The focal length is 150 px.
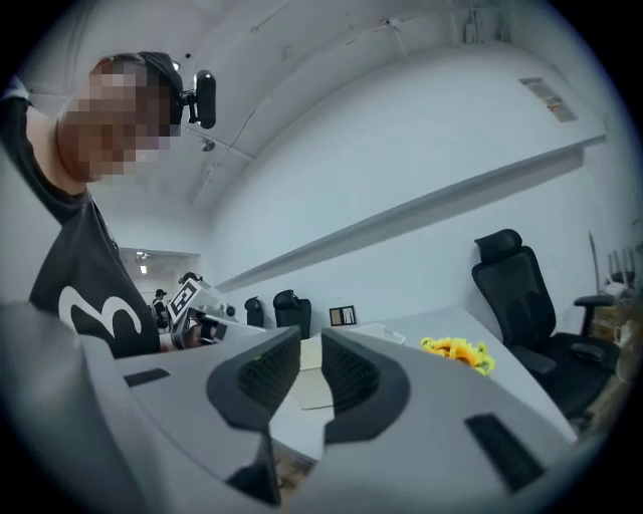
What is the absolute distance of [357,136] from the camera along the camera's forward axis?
1.030 m

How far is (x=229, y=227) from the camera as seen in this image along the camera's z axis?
2080mm

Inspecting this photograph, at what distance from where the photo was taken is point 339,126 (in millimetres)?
1130

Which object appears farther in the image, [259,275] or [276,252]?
[259,275]

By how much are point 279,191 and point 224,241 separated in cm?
130.5

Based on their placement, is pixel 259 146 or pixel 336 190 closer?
pixel 336 190

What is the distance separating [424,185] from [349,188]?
1.678 ft

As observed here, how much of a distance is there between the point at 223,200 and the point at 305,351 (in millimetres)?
2701

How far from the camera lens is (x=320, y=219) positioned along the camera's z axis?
46.36 inches

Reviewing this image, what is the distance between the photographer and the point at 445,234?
0.792 m

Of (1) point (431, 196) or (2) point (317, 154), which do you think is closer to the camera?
(1) point (431, 196)

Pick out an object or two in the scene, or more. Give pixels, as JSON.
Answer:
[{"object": "flowers", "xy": [456, 349]}]

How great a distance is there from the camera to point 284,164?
148.6cm

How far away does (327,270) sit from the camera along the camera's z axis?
4.216 feet

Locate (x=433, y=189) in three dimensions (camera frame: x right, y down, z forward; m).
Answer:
(0.700, -0.388, 0.728)

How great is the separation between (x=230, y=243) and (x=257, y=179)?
970mm

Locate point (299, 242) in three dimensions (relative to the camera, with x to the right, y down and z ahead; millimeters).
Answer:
(-130, -104, 1284)

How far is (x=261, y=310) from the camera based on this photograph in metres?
1.653
